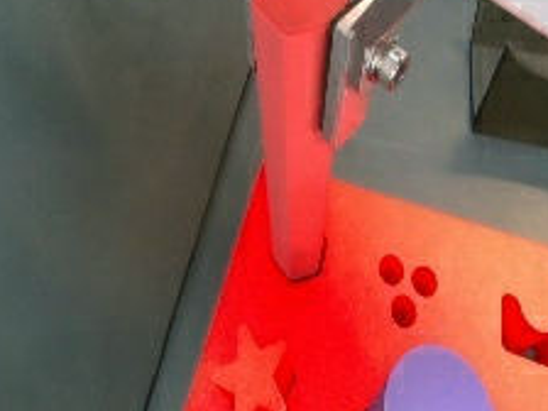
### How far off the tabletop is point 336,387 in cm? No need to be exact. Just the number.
5

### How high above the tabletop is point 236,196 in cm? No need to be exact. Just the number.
0

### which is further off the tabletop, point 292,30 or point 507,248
point 292,30

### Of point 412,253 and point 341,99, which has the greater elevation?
point 341,99

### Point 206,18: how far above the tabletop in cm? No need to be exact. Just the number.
5

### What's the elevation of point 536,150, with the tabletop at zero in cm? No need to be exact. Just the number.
0

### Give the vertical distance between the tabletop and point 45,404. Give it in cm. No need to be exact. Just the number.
5

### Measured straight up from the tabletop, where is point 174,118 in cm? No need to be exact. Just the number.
4

